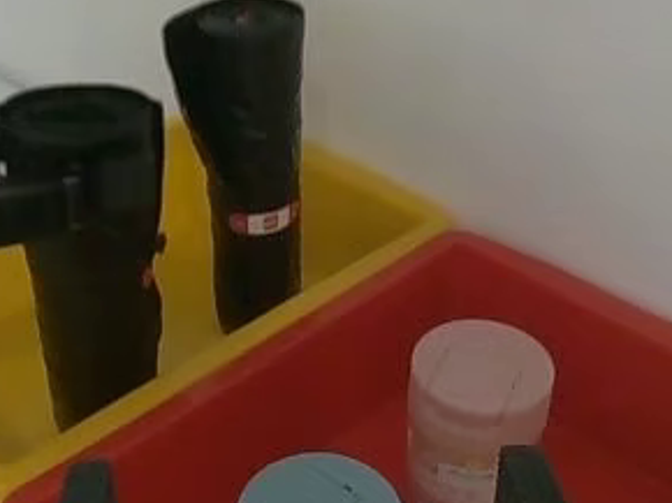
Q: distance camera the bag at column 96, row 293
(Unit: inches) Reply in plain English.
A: The estimated depth of the bag at column 96, row 293 from the camera is 12.8 inches.
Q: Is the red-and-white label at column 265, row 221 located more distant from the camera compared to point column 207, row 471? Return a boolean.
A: True
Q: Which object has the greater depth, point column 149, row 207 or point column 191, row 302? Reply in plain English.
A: Between point column 149, row 207 and point column 191, row 302, the one lying at greater depth is point column 191, row 302.
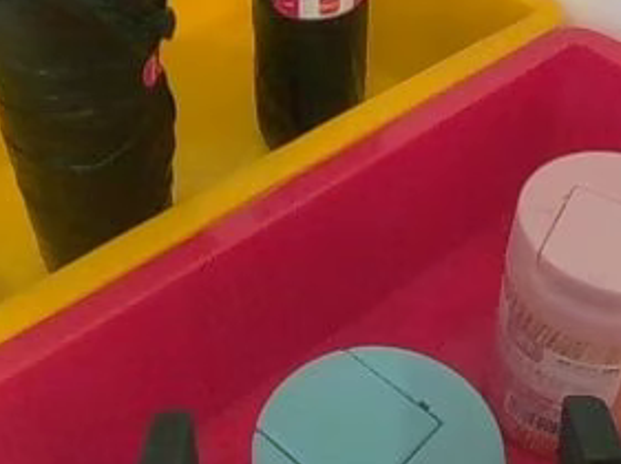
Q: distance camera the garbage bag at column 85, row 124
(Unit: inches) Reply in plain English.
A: The estimated depth of the garbage bag at column 85, row 124 from the camera is 9.0 inches.
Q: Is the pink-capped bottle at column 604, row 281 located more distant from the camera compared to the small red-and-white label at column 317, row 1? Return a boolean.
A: False
